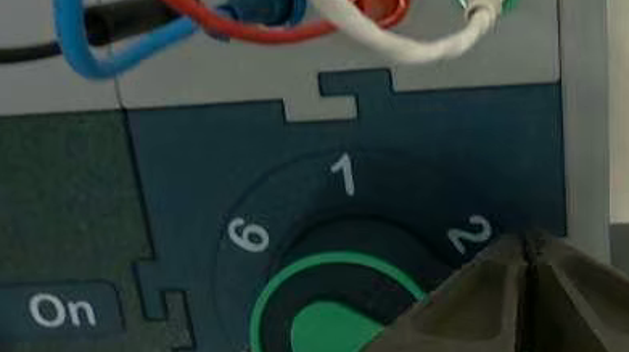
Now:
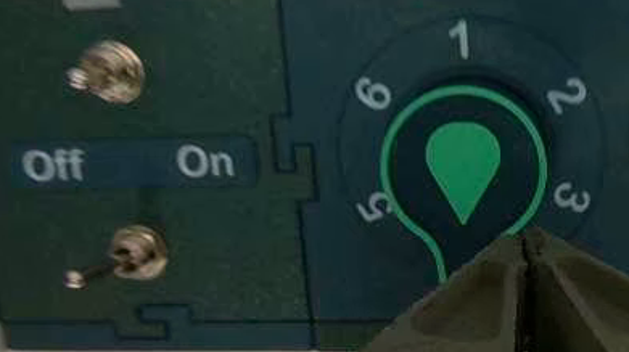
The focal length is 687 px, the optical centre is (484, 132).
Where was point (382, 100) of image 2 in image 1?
[258, 242]
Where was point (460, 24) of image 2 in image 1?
[343, 158]
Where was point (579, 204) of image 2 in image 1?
hidden
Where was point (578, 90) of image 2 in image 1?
[482, 228]
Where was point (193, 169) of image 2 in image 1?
[49, 319]
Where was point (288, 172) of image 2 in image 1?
[159, 320]
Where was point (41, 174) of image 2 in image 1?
out of view
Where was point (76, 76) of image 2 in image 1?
out of view
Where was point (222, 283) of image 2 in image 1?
out of view
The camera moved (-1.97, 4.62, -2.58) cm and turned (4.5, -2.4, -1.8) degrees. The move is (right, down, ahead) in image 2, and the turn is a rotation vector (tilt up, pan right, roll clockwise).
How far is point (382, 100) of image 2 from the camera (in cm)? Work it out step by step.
Match in image 1: (258, 242)
Lens distortion: small
With the camera's turn undone = (258, 242) rotated by (-4.5, 2.4, 1.8) degrees = (282, 290)
Disparity in y = 290 − 100 = 190 px
Pixels from centre = 290 − 132 = 158 px
Depth = (focal length × move down − pixels from centre × move ahead) ÷ disparity = (687 × 4.62 − 158 × (-2.58)) ÷ 190 = (3173.94 − (-407.64)) ÷ 190 = 3581.58 ÷ 190 = 18.9 cm
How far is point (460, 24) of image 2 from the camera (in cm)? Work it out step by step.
Match in image 1: (343, 158)
Lens distortion: small
With the camera's turn undone = (343, 158) rotated by (-4.5, 2.4, 1.8) degrees = (370, 208)
Disparity in y = 208 − 24 = 184 px
Pixels from centre = 208 − 132 = 76 px
Depth = (focal length × move down − pixels from centre × move ahead) ÷ disparity = (687 × 4.62 − 76 × (-2.58)) ÷ 184 = (3173.94 − (-196.08)) ÷ 184 = 3370.02 ÷ 184 = 18.3 cm
